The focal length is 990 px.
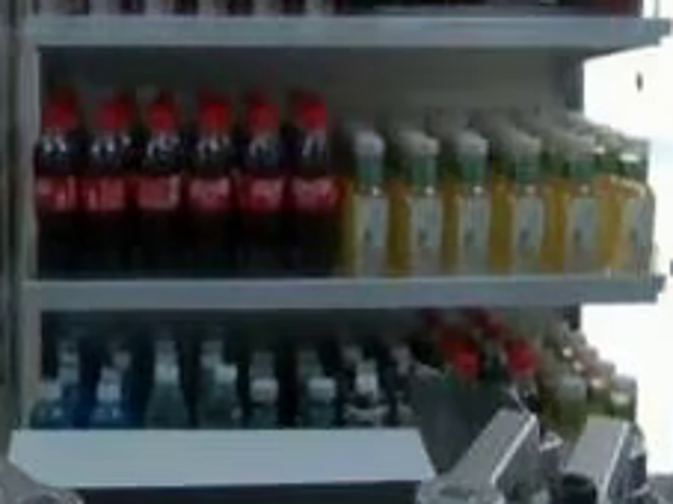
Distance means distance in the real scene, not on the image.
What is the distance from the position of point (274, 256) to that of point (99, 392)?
307 mm

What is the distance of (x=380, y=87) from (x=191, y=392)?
0.62 metres

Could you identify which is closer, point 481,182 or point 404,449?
point 404,449

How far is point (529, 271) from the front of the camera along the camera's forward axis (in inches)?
55.73

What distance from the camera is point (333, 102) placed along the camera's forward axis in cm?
167.5

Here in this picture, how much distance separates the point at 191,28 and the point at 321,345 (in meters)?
0.56

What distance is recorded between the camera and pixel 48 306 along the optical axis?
128.7 centimetres

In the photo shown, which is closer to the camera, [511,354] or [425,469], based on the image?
[425,469]

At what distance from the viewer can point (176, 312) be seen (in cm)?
157.0

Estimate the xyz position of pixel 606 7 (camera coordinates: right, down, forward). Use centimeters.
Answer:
(36.7, -34.0, 140.6)

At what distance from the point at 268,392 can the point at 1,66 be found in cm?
57.0

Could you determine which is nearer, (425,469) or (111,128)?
(425,469)

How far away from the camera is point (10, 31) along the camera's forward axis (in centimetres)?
126.3

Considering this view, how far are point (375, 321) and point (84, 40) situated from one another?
0.65 meters

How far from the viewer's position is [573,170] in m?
1.40

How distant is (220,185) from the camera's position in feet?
4.36

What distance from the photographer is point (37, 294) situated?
128.4cm

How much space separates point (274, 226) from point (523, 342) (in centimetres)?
40.1

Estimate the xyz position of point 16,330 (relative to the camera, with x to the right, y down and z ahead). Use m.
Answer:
(-0.445, 0.110, 1.323)

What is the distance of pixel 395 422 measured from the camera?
1.40 metres

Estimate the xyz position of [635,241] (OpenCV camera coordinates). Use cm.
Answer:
(40.4, -1.7, 142.6)
